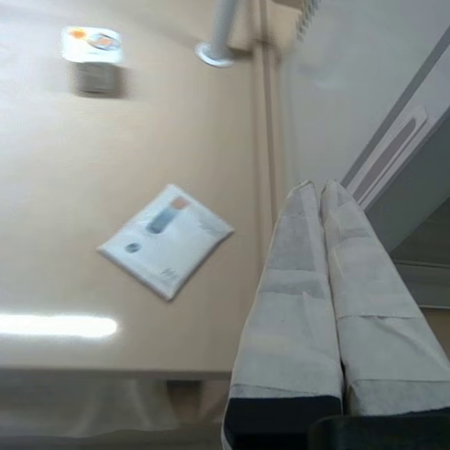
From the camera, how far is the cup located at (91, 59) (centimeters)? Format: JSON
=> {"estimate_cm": 59.3}
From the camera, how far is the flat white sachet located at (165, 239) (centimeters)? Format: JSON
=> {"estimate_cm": 54.5}
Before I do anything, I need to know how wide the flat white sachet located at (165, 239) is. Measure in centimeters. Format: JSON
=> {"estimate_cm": 12.7}
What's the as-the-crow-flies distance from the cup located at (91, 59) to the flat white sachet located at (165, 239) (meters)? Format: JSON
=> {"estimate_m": 0.263}
